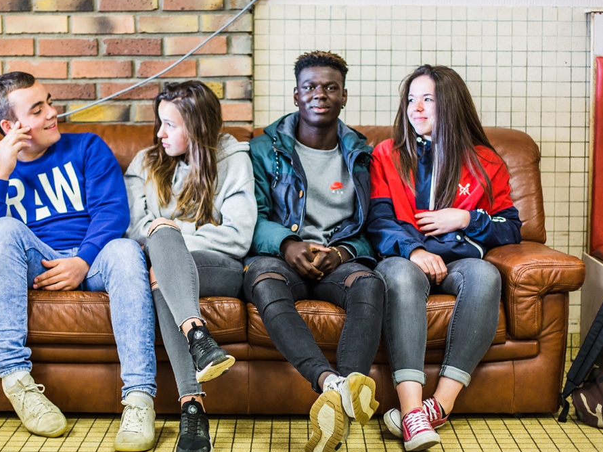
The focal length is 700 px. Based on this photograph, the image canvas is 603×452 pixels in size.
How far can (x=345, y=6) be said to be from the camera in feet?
9.01

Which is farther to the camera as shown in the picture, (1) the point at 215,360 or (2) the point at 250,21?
(2) the point at 250,21

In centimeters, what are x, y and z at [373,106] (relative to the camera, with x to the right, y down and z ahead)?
(29, -48, 280)

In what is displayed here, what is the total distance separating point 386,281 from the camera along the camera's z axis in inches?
77.4

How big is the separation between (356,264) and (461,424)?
0.55 meters

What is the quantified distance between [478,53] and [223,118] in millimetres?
1041

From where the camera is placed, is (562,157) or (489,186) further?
(562,157)

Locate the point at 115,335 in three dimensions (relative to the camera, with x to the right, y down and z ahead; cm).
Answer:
(-51, 30, 191)

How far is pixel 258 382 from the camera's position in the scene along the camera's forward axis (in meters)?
2.01

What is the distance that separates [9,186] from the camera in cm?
221

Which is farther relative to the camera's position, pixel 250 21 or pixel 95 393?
pixel 250 21

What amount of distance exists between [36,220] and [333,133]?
101 centimetres

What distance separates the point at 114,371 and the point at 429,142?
1219mm

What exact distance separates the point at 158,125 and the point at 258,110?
0.60m

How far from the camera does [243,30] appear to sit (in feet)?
8.83

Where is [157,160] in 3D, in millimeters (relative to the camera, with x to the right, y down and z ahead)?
(-468, -212, 2269)

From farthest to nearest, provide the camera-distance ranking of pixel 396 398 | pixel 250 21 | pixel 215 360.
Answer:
pixel 250 21
pixel 396 398
pixel 215 360

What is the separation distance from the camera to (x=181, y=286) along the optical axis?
187 centimetres

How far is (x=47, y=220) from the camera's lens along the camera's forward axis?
2.21m

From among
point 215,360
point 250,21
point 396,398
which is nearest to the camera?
point 215,360

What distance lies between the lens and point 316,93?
2284mm

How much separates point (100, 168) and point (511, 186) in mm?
1409

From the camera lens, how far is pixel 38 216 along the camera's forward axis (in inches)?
86.9
